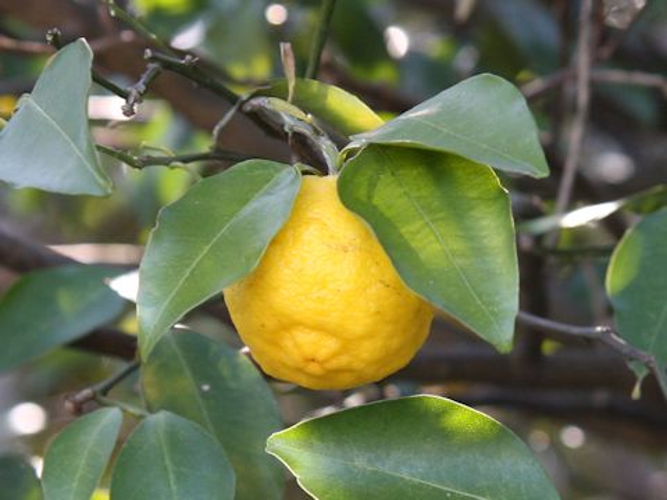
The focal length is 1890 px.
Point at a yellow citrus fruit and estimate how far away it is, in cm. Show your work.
Pixel: (327, 299)
Edge pixels: (296, 199), (366, 382)
Size in pixels = sqrt((366 - 296)**2 + (382 - 199)**2) = 196 px
Actual size ~ 6.6 cm
Distance from the camera = focal length * actual size / size in pixels = 1890 * 6.6 / 196 = 63.6 cm
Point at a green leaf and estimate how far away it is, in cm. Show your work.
Pixel: (442, 231)
Edge pixels: (368, 146), (513, 332)
Size in pixels = sqrt((513 - 368)**2 + (332 - 146)**2) = 236 px
Actual size ~ 7.7 cm
Distance from the camera = focal length * actual size / size in pixels = 1890 * 7.7 / 236 = 61.7 cm
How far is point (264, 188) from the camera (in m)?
0.631
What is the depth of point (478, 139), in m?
0.606
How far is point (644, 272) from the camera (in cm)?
76.2
